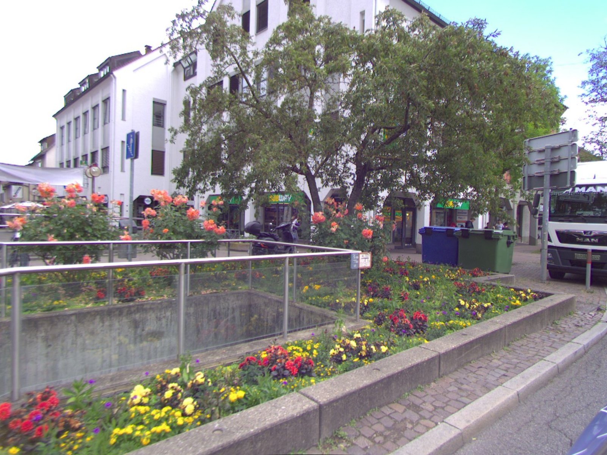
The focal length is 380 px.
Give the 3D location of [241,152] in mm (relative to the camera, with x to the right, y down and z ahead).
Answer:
(-1287, -1475, 7771)

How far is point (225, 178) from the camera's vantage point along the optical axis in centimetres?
880

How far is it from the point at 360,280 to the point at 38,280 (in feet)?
19.5

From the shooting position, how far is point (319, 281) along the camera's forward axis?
24.6 feet

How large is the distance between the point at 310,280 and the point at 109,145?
2334 cm

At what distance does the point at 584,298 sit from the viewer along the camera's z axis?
23.9ft

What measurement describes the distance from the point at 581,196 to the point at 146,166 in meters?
24.9

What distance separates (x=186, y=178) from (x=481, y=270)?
26.2 feet

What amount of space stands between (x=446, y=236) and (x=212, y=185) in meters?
6.72

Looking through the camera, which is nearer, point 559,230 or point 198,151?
point 198,151

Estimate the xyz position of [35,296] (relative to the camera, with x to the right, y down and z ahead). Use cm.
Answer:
(-400, 99, 570)

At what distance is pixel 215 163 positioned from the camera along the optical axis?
392 inches

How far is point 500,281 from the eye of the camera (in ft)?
22.5

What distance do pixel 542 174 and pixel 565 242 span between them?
6.02 ft

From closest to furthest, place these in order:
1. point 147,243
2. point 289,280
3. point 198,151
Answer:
point 147,243 → point 289,280 → point 198,151

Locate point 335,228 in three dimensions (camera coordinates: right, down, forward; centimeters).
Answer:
(55, 2, 646)

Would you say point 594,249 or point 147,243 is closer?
point 147,243

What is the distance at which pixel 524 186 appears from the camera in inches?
411

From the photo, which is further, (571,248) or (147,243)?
(571,248)

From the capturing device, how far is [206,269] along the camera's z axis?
8.41m

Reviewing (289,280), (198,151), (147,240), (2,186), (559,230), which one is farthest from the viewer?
(2,186)

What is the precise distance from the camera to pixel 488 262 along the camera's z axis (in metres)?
9.38

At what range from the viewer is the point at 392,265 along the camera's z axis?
8.68m
